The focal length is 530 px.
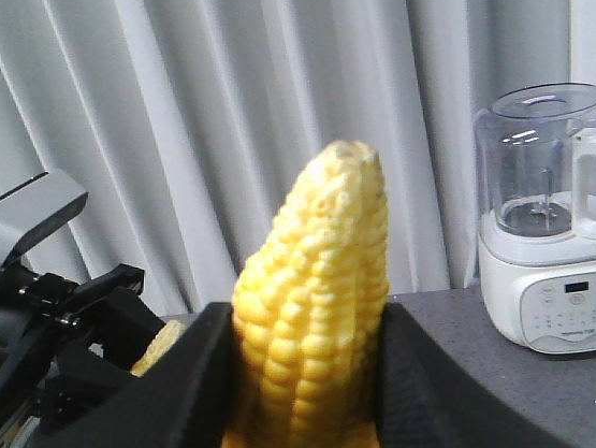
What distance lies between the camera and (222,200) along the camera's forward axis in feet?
3.275

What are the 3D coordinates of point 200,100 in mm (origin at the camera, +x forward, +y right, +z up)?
(906, -168, 212)

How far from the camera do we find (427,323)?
0.915m

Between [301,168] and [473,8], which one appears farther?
[301,168]

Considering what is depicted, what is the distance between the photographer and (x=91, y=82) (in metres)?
0.875

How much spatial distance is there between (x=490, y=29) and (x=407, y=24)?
0.127 meters

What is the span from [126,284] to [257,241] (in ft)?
2.216

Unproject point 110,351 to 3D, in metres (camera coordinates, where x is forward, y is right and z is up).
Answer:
(0.329, -0.114, -0.078)

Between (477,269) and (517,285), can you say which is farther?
(477,269)

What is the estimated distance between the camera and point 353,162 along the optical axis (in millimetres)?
102

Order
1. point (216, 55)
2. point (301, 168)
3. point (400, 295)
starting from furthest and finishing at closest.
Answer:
point (400, 295) > point (301, 168) > point (216, 55)

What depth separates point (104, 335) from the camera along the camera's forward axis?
1.065 feet

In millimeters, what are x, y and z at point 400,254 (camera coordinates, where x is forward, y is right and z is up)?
(986, 189, -56)

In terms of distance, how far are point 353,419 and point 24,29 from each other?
945mm

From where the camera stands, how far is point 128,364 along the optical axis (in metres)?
0.329

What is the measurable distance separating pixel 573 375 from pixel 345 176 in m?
0.775

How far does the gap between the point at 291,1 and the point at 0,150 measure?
59.9 cm

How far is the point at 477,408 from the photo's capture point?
0.077 metres

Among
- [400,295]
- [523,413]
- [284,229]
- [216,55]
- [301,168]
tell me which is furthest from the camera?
[400,295]

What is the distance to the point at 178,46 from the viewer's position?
2.813ft

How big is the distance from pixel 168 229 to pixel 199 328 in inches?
38.31

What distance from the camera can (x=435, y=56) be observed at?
81.1cm

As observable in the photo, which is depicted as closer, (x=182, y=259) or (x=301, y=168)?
(x=301, y=168)
